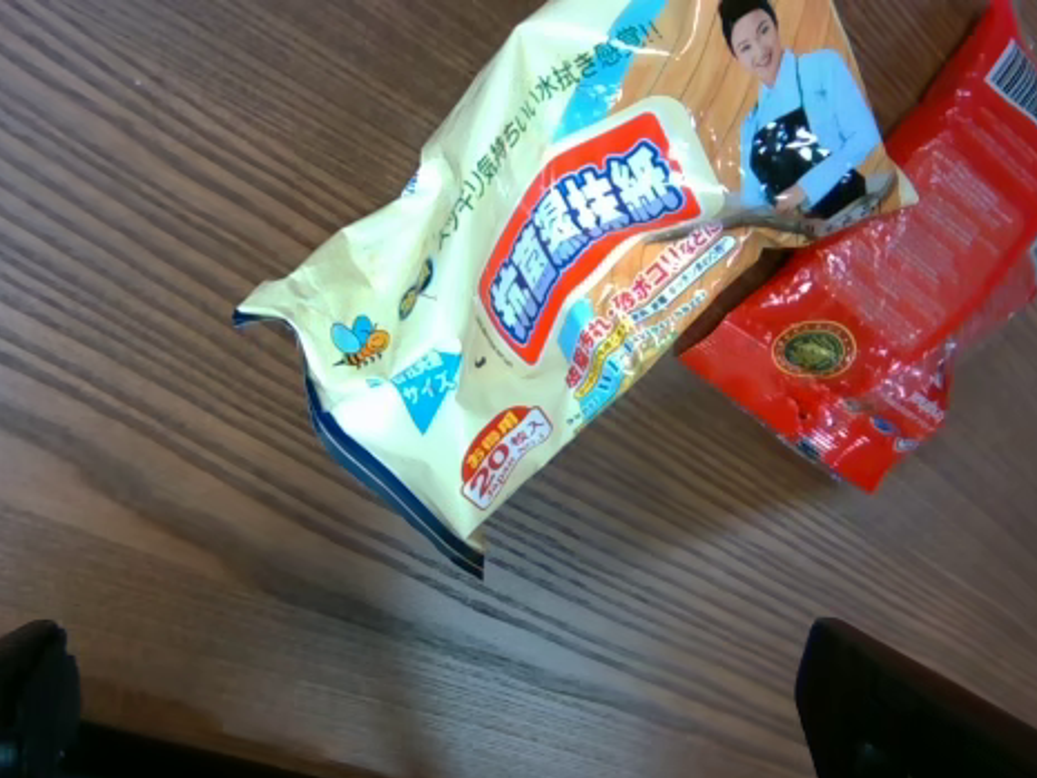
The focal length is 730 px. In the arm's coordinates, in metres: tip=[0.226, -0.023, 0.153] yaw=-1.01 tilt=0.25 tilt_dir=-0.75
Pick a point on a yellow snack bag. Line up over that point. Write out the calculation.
Yellow snack bag: pixel (656, 146)
Going straight down, the gripper lands at: (332, 358)
Gap right in the picture: about 0.097 m
Gap up in the picture: about 0.057 m
Picture right, in the arm's axes = (cos(yaw), sin(yaw)) = (cos(-1.01), sin(-1.01)) = (0.532, -0.847)
Picture up, in the arm's axes = (-sin(yaw), cos(yaw)) = (0.847, 0.532)
Move = gap right * picture right + gap up * picture up = 0.097 * (0.532, -0.847) + 0.057 * (0.847, 0.532) = (0.100, -0.052) m
Target = tip + move = (0.226, -0.023) + (0.100, -0.052) = (0.326, -0.075) m
Distance to move = sqrt(0.100^2 + (-0.052)^2) = 0.113 m
Lined up before the move (within 0.02 m)? 0.113 >= 0.02, so no
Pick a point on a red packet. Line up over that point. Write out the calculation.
Red packet: pixel (830, 348)
Going straight down, the gripper lands at: (332, 358)
Gap right in the picture: about 0.186 m
Gap up in the picture: about -0.015 m
Picture right, in the arm's axes = (cos(yaw), sin(yaw)) = (cos(-1.01), sin(-1.01)) = (0.532, -0.847)
Picture up, in the arm's axes = (-sin(yaw), cos(yaw)) = (0.847, 0.532)
Move = gap right * picture right + gap up * picture up = 0.186 * (0.532, -0.847) + (-0.015) * (0.847, 0.532) = (0.086, -0.166) m
Target = tip + move = (0.226, -0.023) + (0.086, -0.166) = (0.312, -0.189) m
Distance to move = sqrt(0.086^2 + (-0.166)^2) = 0.187 m
Lined up before the move (within 0.02 m)? 0.187 >= 0.02, so no
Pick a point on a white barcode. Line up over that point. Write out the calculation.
White barcode: pixel (1013, 76)
Going straight down, the gripper lands at: (332, 358)
Gap right in the picture: about 0.239 m
Gap up in the picture: about 0.079 m
Picture right, in the arm's axes = (cos(yaw), sin(yaw)) = (cos(-1.01), sin(-1.01)) = (0.532, -0.847)
Picture up, in the arm's axes = (-sin(yaw), cos(yaw)) = (0.847, 0.532)
Move = gap right * picture right + gap up * picture up = 0.239 * (0.532, -0.847) + 0.079 * (0.847, 0.532) = (0.194, -0.160) m
Target = tip + move = (0.226, -0.023) + (0.194, -0.160) = (0.420, -0.183) m
Distance to move = sqrt(0.194^2 + (-0.160)^2) = 0.251 m
Lined up before the move (within 0.02 m)? 0.251 >= 0.02, so no
